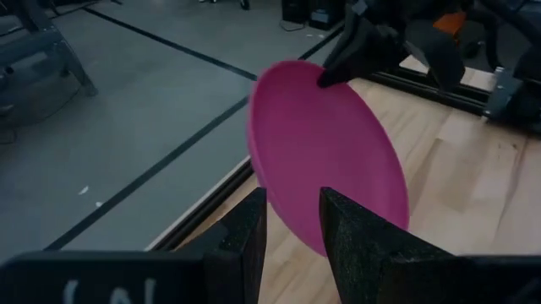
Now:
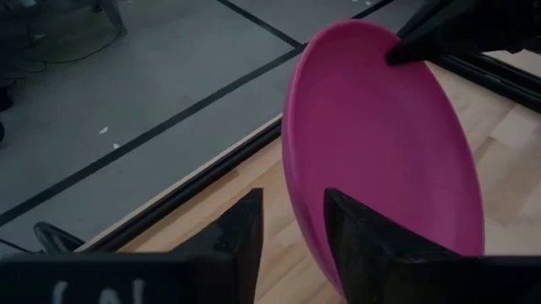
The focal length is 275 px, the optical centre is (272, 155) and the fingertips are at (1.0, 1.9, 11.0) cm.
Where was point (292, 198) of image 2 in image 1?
[279, 215]
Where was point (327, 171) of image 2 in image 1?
[296, 187]
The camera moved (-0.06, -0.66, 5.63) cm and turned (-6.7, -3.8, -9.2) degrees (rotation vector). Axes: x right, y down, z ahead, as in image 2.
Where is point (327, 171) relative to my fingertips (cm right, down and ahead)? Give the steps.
In image 1: (296, 187)
Lens distortion: small
Corrected for the turn = (296, 187) rotated by (6.7, 3.8, 9.2) degrees = (311, 160)
Disparity in x = 311 - 327 = -16 px
Pixels from centre = 311 - 272 = 39 px
Depth = (focal length * move right - pixels from centre * move ahead) / disparity = (275 * (-0.06) - 39 * 5.63) / (-16) = (-16.5 - 219.57) / (-16) = -236.07 / (-16) = 14.8 cm
Right of the camera = (x - centre x) * depth / focal length = (327 - 272) * 14.8 / 275 = 3.0 cm
Down from the camera = (y - centre y) * depth / focal length = (171 - 155) * 14.8 / 275 = 0.9 cm
Offset = (right, down, depth) - fingertips = (3.0, 0.9, 14.8) - (1.0, 1.9, 11.0) = (2.0, -1.0, 3.8) cm
Between the fingers? no
